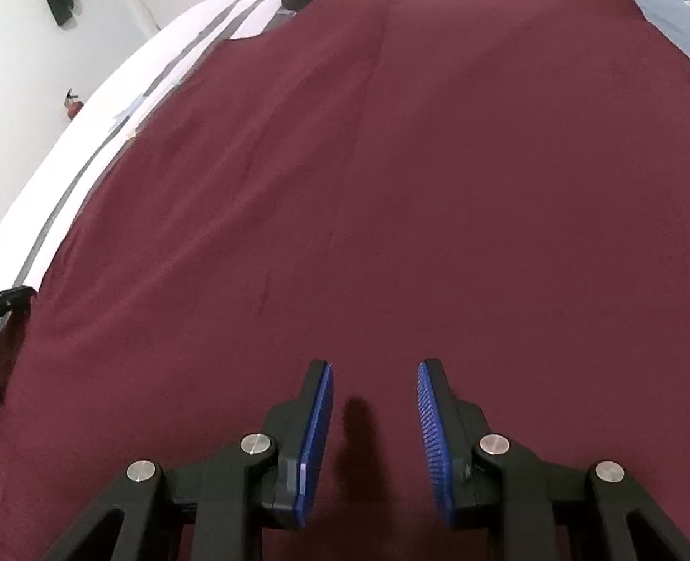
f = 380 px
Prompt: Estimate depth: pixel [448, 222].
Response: Approximately 0.180 meters

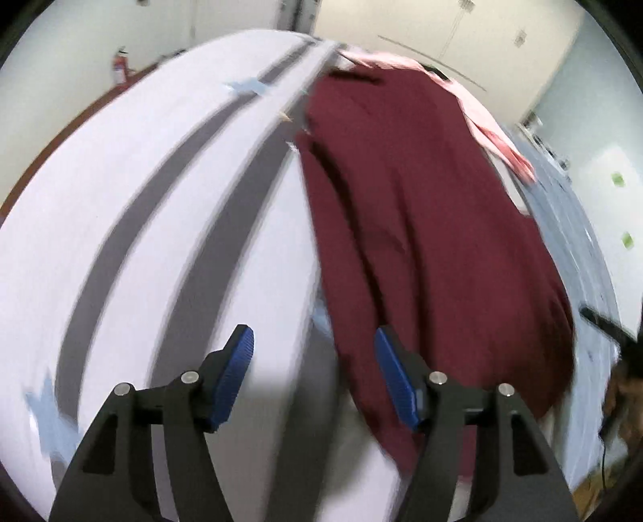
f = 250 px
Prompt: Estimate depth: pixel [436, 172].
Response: Approximately 0.305 meters

